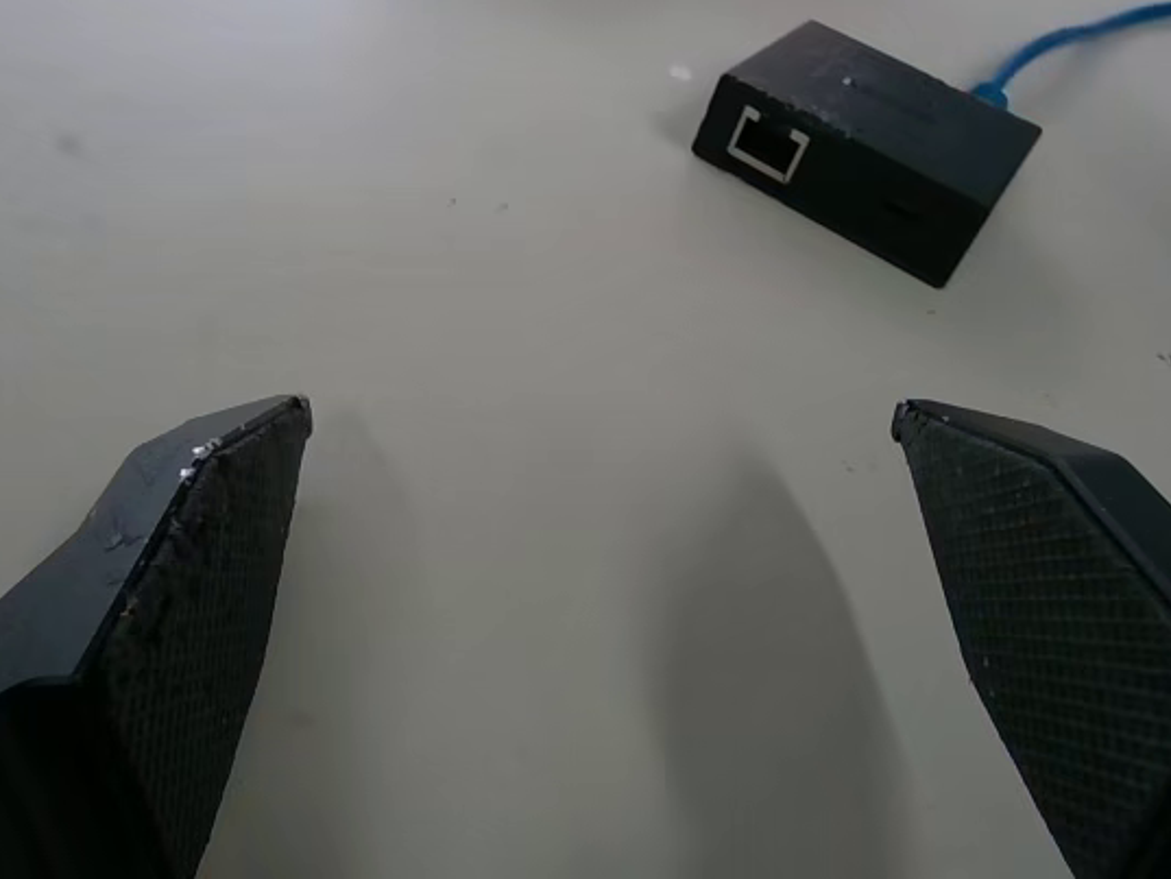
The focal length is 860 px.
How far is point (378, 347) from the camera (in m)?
0.122
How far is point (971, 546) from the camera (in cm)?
8.5
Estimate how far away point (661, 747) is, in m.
0.094
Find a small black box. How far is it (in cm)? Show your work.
Pixel: (890, 158)
Opposite edges: (735, 68), (991, 209)
Size in the image = sqrt((991 - 735)^2 + (209 - 68)^2) = 292 px
Real size ≈ 5.3 cm
Depth = focal length * real size / size in the image = 860 * 5.3 / 292 = 15.6 cm
